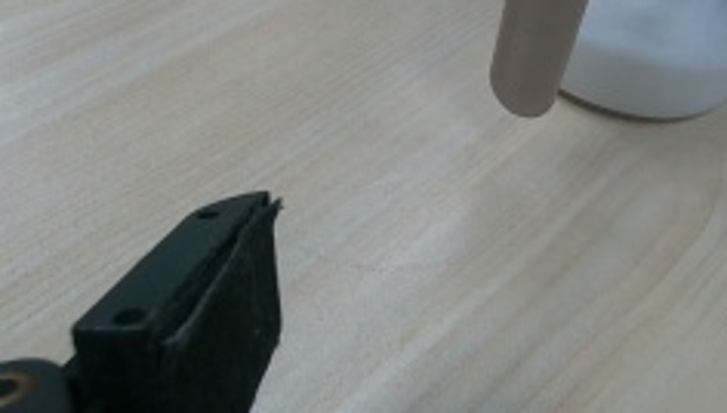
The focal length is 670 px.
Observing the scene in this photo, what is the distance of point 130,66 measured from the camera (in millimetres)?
202

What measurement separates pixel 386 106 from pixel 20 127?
0.096m

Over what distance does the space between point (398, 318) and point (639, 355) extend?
55 mm

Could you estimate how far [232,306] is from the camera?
85mm

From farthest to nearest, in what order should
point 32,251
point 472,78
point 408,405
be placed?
point 472,78, point 32,251, point 408,405

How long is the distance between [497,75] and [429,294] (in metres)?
0.053

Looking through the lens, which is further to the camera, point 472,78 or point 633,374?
point 472,78

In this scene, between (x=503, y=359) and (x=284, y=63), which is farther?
(x=284, y=63)

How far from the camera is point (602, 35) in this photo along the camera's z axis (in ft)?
0.552

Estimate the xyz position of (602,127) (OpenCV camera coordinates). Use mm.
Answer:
(69, -23, 185)

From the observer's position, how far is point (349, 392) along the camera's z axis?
142 mm

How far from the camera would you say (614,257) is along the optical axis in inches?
6.29

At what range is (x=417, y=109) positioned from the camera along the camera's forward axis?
19.1cm

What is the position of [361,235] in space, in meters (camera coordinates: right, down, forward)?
(0.000, 0.007, 0.166)

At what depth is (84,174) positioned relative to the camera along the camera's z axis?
0.586 feet

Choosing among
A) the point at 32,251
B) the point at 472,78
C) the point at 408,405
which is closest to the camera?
the point at 408,405

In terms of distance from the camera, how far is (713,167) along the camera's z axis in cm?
17.6

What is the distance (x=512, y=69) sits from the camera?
14.8 centimetres

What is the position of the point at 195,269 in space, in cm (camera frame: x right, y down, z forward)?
(-1.8, 0.7, 7.9)

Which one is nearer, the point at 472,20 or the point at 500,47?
the point at 500,47

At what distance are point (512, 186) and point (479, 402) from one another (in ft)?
0.194

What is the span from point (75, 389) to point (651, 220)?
0.140 meters

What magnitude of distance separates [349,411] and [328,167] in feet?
0.213
